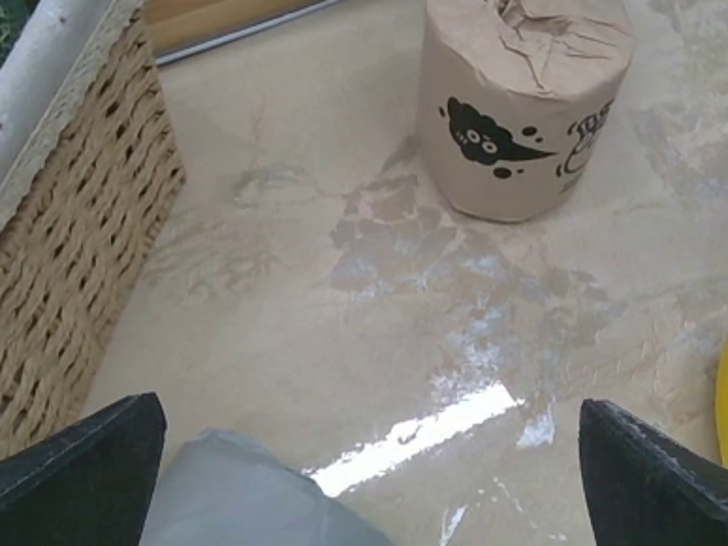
In a horizontally flipped, selfie-style version of this photo, is the tan printed roll on the left or right?
left
Which side of the tan printed roll would you tap to send it away from the middle of the picture, left or right?
left
